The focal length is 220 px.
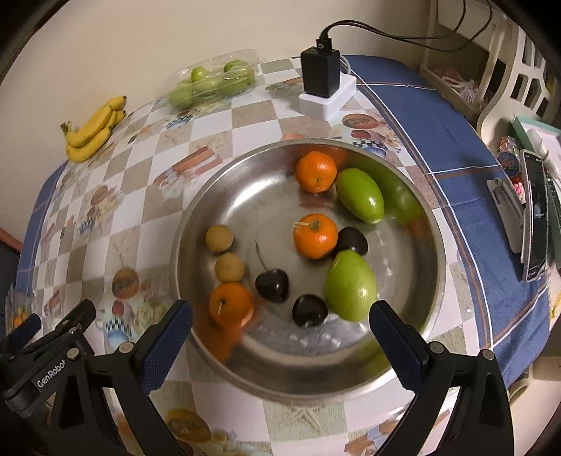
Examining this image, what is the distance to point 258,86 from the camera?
0.315 meters

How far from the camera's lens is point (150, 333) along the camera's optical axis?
0.236ft

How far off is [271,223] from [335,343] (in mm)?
123

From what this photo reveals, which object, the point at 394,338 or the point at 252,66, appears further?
the point at 252,66

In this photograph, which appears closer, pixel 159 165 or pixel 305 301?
pixel 305 301

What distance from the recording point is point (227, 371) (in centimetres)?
13.0

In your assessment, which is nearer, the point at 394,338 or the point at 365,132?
the point at 394,338

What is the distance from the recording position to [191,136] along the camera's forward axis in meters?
0.279

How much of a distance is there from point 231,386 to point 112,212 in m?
0.287

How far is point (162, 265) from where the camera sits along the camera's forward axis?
0.676 ft

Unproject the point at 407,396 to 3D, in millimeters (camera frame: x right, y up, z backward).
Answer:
(111, -134, -126)

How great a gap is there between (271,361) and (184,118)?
383 millimetres

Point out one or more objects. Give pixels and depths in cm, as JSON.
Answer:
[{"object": "bowl", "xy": [196, 218], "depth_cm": 19.0}]

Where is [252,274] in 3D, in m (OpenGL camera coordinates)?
(-0.024, -0.029, -0.189)

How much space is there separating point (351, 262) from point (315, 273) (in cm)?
4.5

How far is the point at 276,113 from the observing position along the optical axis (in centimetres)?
27.4

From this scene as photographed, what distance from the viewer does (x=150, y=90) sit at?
35.8cm

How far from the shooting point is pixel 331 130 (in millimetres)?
247
